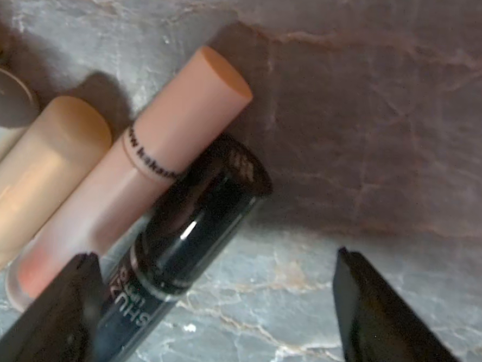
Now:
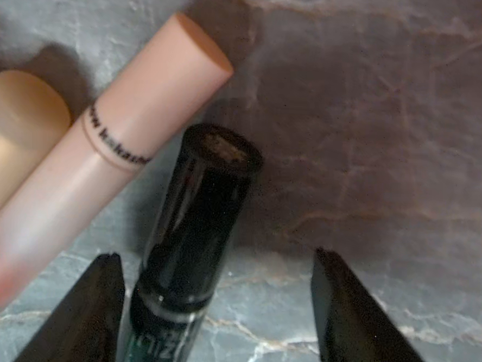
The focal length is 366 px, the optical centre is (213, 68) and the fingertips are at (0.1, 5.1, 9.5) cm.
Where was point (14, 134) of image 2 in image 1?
[65, 151]
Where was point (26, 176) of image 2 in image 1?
[75, 187]
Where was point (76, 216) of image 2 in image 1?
[116, 222]
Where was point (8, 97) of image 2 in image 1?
[60, 119]
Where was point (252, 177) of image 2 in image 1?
[267, 191]
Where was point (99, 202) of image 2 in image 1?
[135, 211]
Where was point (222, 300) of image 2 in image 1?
[245, 304]
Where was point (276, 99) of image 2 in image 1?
[293, 121]
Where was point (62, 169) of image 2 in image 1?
[105, 182]
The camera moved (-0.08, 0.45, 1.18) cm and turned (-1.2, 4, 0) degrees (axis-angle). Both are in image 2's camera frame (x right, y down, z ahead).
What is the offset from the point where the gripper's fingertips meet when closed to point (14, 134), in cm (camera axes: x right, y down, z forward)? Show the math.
Match in image 1: (65, 151)
Lens distortion: small
Corrected for the turn = (65, 151) rotated by (1.2, -4, 0) degrees = (35, 145)
Parallax in x = 35 - 14 = 21 px
Pixels from centre = 35 - 213 = -178 px
Depth = (focal length × move right - pixels from centre × move ahead) / parallax = (366 × (-0.08) - (-178) × 1.18) / 21 = (-29.28 - (-210.04)) / 21 = 180.76 / 21 = 8.6 cm
Right of the camera = (x - centre x) × depth / focal length = (14 - 213) × 8.6 / 366 = -4.7 cm
Down from the camera = (y - centre y) × depth / focal length = (134 - 68) × 8.6 / 366 = 1.6 cm
From the fingertips = (right, down, depth) - fingertips = (-4.7, 1.6, 8.6) - (0.1, 5.1, 9.5) = (-4.8, -3.5, -0.9) cm
Between the fingers? no
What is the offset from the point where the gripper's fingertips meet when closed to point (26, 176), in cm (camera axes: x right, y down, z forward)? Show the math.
Match in image 1: (75, 187)
Lens distortion: small
Corrected for the turn = (75, 187) rotated by (1.2, -4, 0) degrees = (46, 182)
Parallax in x = 46 - 26 = 20 px
Pixels from centre = 46 - 213 = -167 px
Depth = (focal length × move right - pixels from centre × move ahead) / parallax = (366 × (-0.08) - (-167) × 1.18) / 20 = (-29.28 - (-197.06)) / 20 = 167.78 / 20 = 8.4 cm
Right of the camera ≈ -4.3 cm
Down from the camera ≈ 2.3 cm
From the fingertips = (right, down, depth) - fingertips = (-4.3, 2.3, 8.4) - (0.1, 5.1, 9.5) = (-4.4, -2.8, -1.1) cm
Between the fingers? no
